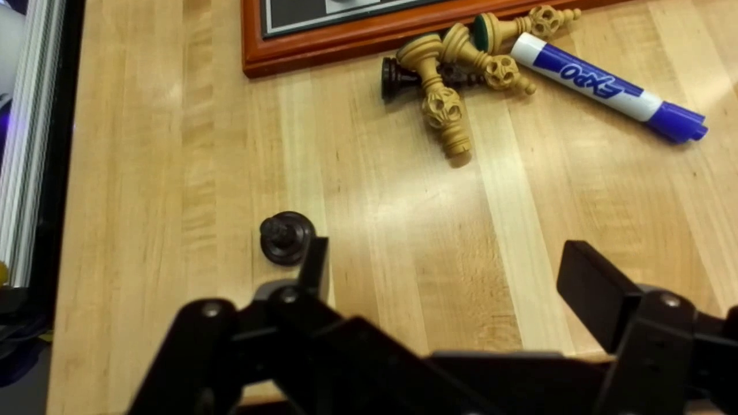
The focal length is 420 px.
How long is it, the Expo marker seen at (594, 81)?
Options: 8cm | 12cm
12cm
